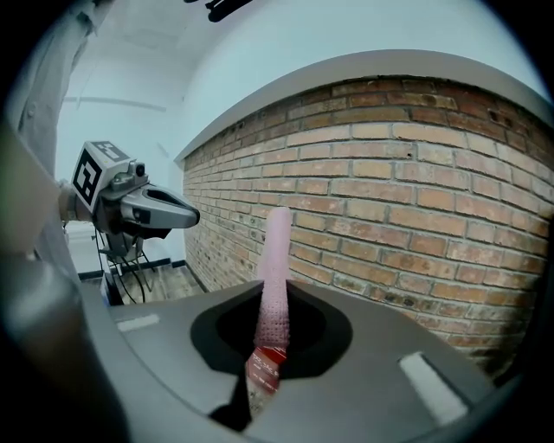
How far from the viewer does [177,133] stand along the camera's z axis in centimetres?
122.6

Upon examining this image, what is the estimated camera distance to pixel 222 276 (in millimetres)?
880

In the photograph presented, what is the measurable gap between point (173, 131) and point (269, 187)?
1792 millimetres

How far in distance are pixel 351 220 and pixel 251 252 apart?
0.483 meters

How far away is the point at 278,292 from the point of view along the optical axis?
0.083 metres

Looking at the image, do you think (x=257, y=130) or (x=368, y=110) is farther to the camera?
(x=257, y=130)

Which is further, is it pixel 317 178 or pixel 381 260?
pixel 317 178

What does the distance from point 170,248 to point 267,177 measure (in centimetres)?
179.2

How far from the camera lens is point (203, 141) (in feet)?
2.807

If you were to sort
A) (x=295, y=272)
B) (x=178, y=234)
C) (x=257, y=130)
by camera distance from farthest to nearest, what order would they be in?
1. (x=178, y=234)
2. (x=257, y=130)
3. (x=295, y=272)

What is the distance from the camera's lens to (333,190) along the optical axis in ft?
1.244

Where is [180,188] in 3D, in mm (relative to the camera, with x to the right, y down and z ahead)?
(-1253, -379, 1469)

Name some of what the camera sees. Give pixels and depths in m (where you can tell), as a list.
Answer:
- box (262, 371)
- cloth (274, 260): 0.100 m

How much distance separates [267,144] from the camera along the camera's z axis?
0.533 metres

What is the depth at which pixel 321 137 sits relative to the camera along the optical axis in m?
0.386

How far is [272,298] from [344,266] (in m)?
0.373

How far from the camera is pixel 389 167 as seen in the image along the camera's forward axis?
0.903 feet

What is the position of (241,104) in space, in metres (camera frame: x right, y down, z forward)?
(-0.148, -0.486, 0.450)
